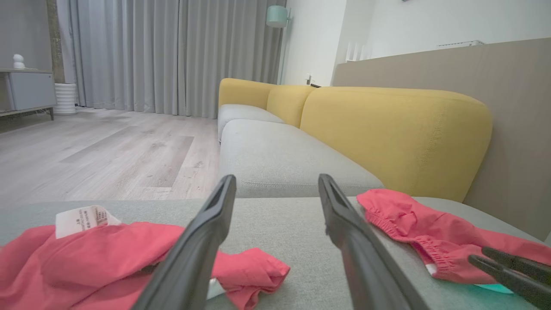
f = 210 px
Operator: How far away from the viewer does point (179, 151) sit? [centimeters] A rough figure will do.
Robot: 171 cm
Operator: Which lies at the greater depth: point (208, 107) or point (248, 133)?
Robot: Point (208, 107)
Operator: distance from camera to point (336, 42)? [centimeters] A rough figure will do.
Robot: 179 cm
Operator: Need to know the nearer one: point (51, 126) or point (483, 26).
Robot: Point (483, 26)
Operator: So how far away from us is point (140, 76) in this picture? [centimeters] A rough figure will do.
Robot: 304 cm
